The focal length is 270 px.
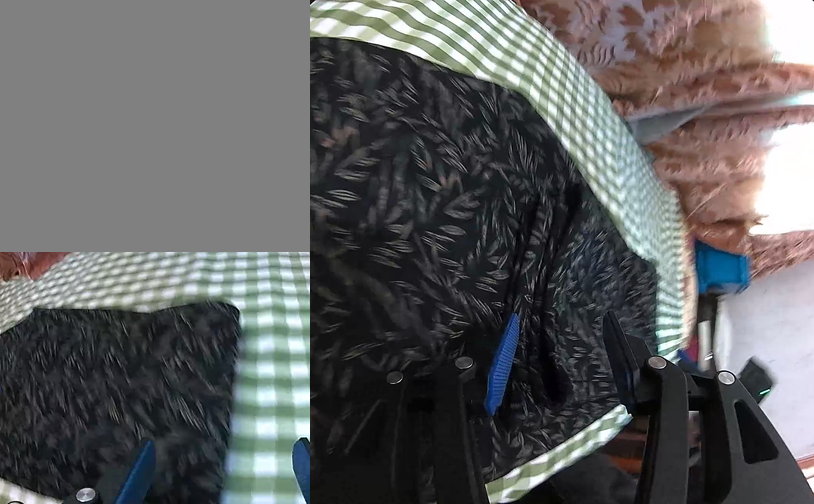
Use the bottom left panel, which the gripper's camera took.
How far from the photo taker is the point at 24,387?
0.288m

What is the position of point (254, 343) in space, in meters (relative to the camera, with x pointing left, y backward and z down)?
(-0.087, -0.221, -0.030)

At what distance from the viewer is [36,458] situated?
0.707ft

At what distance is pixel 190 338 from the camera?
0.689 feet

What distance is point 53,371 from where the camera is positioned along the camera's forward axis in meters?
0.282

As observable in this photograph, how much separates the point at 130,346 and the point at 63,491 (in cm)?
13.6

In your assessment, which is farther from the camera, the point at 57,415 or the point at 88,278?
the point at 88,278

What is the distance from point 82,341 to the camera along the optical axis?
28.8 cm

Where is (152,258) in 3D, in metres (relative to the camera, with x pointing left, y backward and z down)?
(0.012, -0.387, -0.185)

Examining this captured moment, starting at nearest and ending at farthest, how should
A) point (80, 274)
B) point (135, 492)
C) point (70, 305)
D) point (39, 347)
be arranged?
point (135, 492) → point (39, 347) → point (70, 305) → point (80, 274)

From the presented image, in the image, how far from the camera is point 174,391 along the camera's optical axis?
18.8 cm

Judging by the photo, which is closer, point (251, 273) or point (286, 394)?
point (286, 394)

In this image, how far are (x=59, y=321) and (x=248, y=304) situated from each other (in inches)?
8.98

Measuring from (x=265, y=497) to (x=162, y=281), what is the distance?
0.922 ft

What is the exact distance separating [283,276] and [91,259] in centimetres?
36.6

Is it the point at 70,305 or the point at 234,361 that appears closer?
the point at 234,361

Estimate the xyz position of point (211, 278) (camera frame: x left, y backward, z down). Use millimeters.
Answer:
(-63, -301, -120)

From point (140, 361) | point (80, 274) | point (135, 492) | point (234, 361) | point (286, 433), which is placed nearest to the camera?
point (135, 492)

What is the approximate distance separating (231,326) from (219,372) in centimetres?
4.5

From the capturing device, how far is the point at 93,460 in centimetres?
19.1

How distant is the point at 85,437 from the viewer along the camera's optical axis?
206 mm

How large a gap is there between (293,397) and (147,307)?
0.196 m

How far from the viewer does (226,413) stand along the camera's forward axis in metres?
0.166
